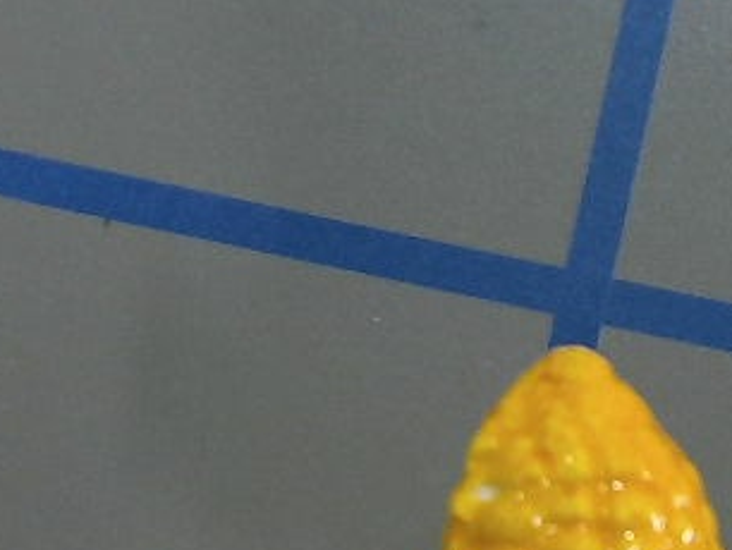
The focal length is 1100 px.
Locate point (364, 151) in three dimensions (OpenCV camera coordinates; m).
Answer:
(0.000, -0.026, 0.239)

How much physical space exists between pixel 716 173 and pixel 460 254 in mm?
57

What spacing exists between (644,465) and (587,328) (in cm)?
9.5

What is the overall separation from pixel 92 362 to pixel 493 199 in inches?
3.65

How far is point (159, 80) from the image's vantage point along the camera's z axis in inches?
9.71

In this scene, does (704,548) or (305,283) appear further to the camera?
(305,283)

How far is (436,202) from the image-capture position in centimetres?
23.6

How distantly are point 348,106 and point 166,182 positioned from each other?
0.042 meters

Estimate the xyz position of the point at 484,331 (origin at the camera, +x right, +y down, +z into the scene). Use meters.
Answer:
(0.025, 0.012, 0.232)

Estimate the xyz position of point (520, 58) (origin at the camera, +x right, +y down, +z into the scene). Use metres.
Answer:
(0.033, -0.046, 0.236)

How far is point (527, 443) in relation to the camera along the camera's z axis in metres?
0.138

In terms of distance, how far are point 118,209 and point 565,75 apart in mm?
100

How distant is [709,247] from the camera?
227 mm

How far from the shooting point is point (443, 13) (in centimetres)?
23.9

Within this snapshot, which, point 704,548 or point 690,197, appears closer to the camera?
point 704,548

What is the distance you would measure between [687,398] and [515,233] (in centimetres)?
5.0

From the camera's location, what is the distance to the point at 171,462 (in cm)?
23.9

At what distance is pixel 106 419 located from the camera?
9.51 inches

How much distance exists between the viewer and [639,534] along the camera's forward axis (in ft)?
0.422

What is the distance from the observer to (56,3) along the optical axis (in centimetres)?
25.1
